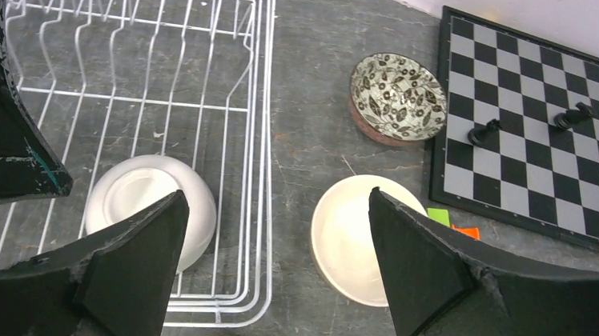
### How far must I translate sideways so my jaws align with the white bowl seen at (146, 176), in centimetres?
left by 10.8

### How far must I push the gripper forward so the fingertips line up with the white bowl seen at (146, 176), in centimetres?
8.7

